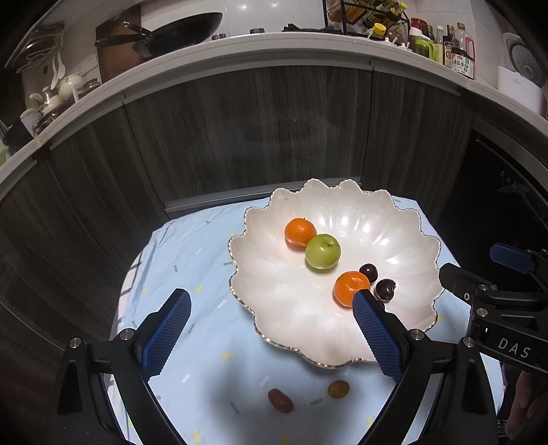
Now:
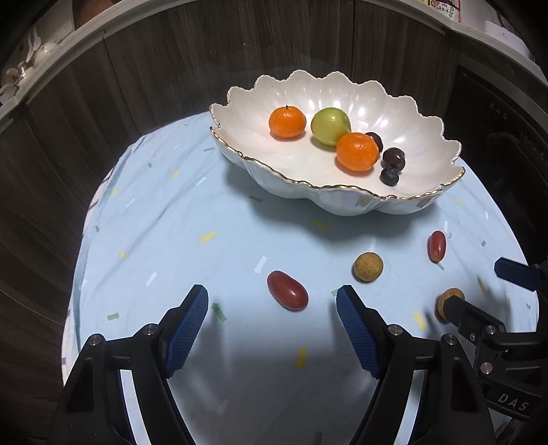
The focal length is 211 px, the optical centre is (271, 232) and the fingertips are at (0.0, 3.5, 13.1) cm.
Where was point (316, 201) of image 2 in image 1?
[305, 355]
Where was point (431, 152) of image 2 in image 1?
[421, 281]
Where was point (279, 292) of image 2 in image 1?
[274, 401]
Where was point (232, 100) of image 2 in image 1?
[248, 223]
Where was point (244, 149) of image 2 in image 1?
[254, 282]
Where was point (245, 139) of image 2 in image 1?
[257, 267]
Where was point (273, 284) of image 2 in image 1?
[271, 396]
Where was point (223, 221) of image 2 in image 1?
[239, 344]
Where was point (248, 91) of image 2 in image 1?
[264, 209]
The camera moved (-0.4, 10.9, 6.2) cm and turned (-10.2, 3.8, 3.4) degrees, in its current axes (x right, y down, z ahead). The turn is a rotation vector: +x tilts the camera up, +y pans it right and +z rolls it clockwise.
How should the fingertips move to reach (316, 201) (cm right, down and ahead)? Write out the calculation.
In image 1: (305, 355)
Lens distortion: too large to triangulate
Depth by eye ≈ 14.4 cm
Right of the camera ≈ 3.2 cm
Down from the camera ≈ -2.2 cm
Offset = (right, down, depth) - fingertips = (3.2, -2.2, 14.4) - (0.0, 3.5, 13.1) = (3.2, -5.7, 1.3) cm
If I closed now, would that point be between the fingertips? no
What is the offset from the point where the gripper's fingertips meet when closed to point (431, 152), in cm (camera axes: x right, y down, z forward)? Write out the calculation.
In image 1: (421, 281)
Lens distortion: too large to triangulate
Depth by eye ≈ 18.8 cm
Right of the camera ≈ 19.6 cm
Down from the camera ≈ -9.7 cm
Offset = (right, down, depth) - fingertips = (19.6, -9.7, 18.8) - (0.0, 3.5, 13.1) = (19.6, -13.2, 5.7) cm
If I closed now, would that point be between the fingertips? no
